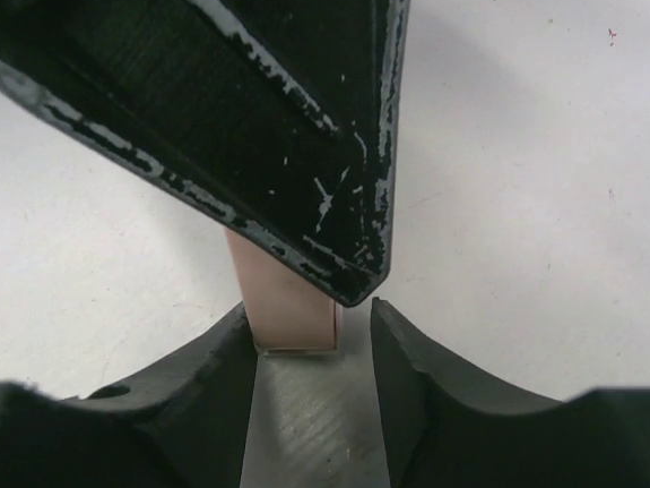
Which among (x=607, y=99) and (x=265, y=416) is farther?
(x=607, y=99)

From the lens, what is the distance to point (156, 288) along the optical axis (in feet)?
0.531

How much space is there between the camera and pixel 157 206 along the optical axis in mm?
179

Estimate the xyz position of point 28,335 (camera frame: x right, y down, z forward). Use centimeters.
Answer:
(-10.8, 3.3, 15.6)

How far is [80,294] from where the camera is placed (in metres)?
0.162

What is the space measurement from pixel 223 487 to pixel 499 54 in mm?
210

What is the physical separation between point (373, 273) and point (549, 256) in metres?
0.101

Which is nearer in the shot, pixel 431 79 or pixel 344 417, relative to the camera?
pixel 344 417

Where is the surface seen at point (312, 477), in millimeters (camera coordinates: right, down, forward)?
(-4, 71, 131)

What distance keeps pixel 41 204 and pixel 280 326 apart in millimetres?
131

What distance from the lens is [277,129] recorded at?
7.0 cm

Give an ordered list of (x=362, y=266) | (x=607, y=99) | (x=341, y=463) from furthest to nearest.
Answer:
(x=607, y=99)
(x=341, y=463)
(x=362, y=266)

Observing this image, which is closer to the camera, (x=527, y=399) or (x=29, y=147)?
(x=527, y=399)

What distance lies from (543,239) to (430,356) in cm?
9.3

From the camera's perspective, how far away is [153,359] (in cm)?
15.0

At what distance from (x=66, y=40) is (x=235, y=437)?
0.093 metres

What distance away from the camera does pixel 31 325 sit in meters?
0.157

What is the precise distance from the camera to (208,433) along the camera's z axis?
83 mm

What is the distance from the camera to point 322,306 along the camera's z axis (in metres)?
0.111

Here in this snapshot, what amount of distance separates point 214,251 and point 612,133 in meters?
0.170

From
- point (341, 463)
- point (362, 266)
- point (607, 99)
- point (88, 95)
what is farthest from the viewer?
point (607, 99)

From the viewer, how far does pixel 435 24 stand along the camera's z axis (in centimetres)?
22.1

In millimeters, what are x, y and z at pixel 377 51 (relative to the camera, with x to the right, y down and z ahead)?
(8, -30, 70)
